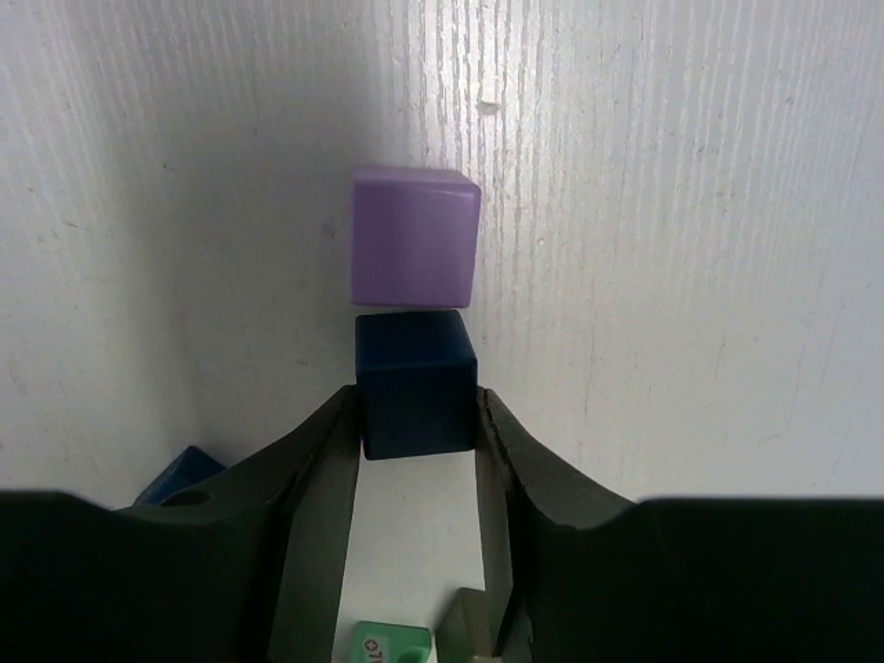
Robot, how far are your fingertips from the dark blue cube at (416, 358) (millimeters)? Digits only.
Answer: 19
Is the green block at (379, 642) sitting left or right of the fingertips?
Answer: left
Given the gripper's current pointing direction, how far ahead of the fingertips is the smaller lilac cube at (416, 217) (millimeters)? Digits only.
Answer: 17
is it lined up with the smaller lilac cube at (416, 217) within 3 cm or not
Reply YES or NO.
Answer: NO.
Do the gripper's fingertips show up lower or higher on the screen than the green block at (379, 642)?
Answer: Higher.
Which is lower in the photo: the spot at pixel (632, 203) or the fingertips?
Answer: The fingertips.
